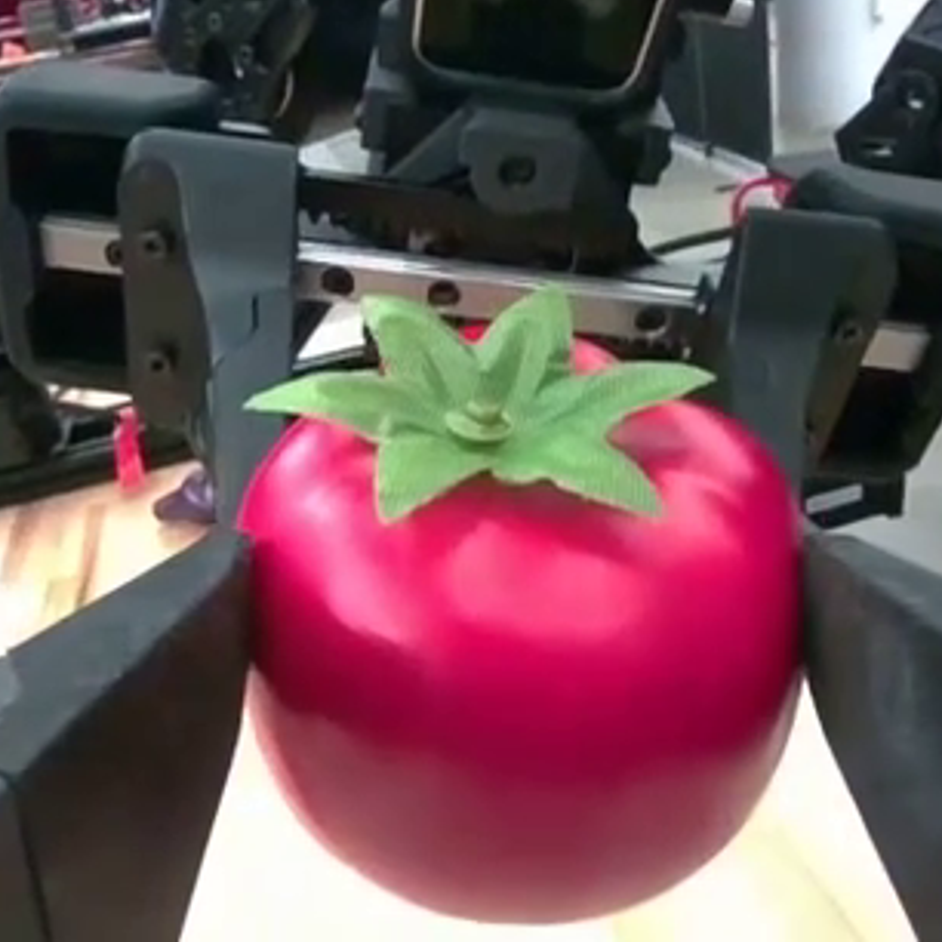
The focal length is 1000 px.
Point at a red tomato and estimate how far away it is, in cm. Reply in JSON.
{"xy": [527, 675], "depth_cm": 9.1}
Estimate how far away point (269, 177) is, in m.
0.16
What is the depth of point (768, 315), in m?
0.16
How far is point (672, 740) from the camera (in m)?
0.09
